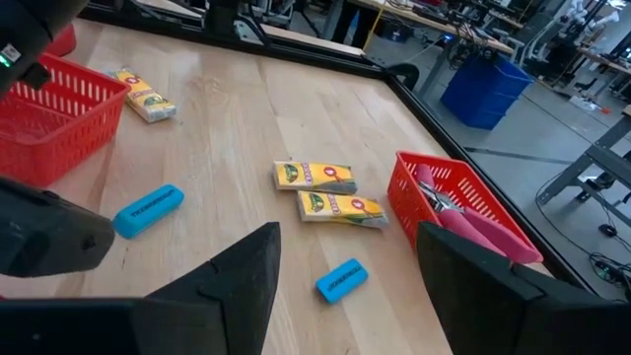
Input: Measured from the camera's view, what's the offset of the yellow crayon box at (154, 107) from the yellow pack at (325, 207) in left/right, up/down and forward/back?
Output: left by 7.5 inches; up by 4.3 inches; forward by 1.3 inches
Input: If the goal is to move the gripper toward the light-blue eraser block at (152, 207), is the correct sideways direction left or right?
Output: left
Input: In image coordinates, must the light-blue eraser block at (152, 207) move up or down to reach the yellow crayon box at (154, 107)?
Output: up
